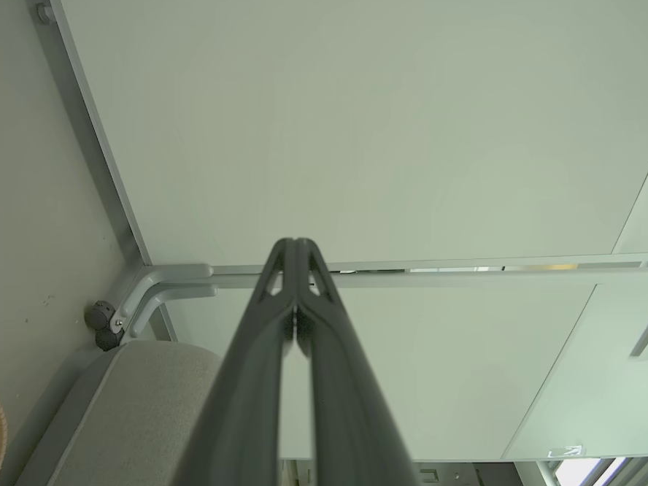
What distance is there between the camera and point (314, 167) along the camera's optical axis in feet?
2.470

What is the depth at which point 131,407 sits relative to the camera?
57.7 centimetres

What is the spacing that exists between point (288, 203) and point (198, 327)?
49.8cm

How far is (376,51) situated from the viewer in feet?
2.058

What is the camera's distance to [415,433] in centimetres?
135.9

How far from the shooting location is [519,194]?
811 mm

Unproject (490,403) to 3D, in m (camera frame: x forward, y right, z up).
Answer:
(1.267, 0.555, -0.540)

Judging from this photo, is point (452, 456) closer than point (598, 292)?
No

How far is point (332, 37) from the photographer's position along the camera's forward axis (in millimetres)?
610

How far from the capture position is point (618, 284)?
97.3 cm

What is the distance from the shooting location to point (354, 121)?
70.0 centimetres

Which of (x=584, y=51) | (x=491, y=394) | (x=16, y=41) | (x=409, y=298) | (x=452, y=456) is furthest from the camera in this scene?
(x=452, y=456)

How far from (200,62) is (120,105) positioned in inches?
7.39

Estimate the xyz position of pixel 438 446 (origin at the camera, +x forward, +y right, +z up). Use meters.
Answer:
(1.433, 0.437, -0.783)

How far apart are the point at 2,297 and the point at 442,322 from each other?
1.001m

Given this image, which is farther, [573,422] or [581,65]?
[573,422]

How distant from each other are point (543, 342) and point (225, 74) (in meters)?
1.105

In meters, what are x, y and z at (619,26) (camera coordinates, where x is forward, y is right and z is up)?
(0.620, 0.503, 0.368)

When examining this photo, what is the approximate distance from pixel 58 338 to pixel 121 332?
0.146 m

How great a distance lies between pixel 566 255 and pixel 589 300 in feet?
0.609

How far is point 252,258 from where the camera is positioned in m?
0.889

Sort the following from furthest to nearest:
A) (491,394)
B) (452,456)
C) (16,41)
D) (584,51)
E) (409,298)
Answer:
(452,456) → (491,394) → (409,298) → (584,51) → (16,41)

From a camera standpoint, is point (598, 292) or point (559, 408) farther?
point (559, 408)
